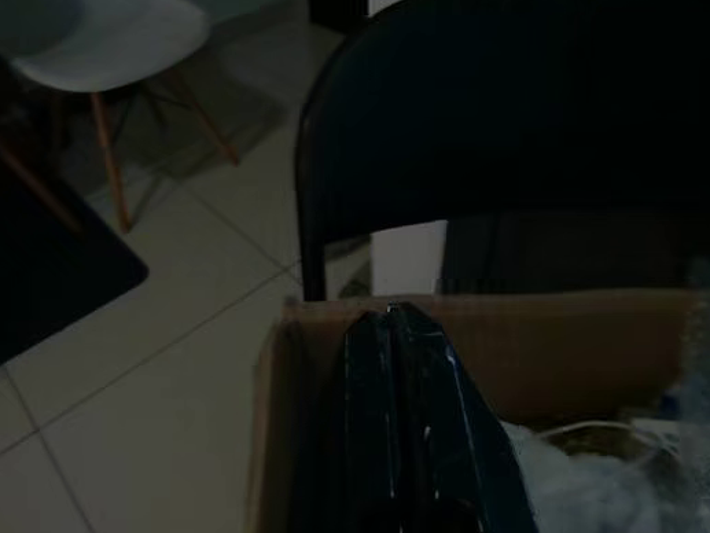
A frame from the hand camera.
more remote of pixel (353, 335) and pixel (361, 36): Pixel (361, 36).
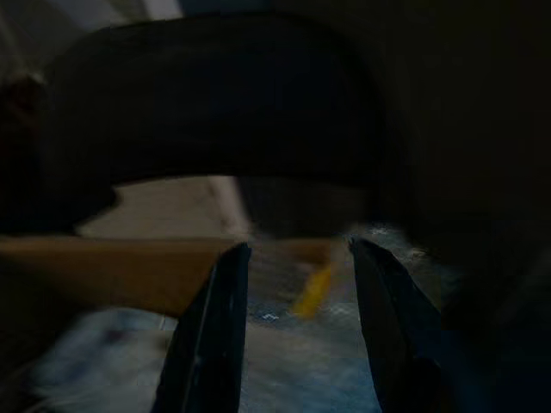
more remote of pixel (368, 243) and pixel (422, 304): Pixel (368, 243).
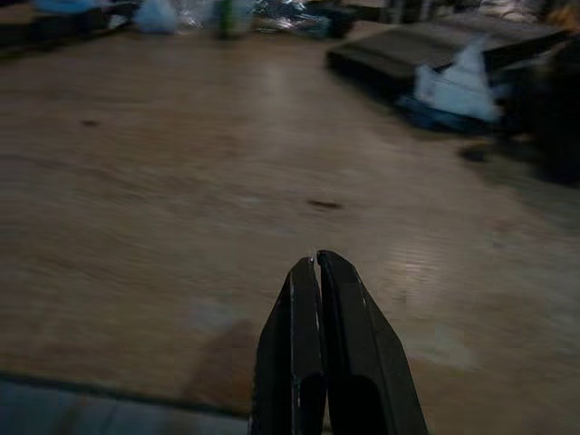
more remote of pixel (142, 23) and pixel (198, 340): Pixel (142, 23).
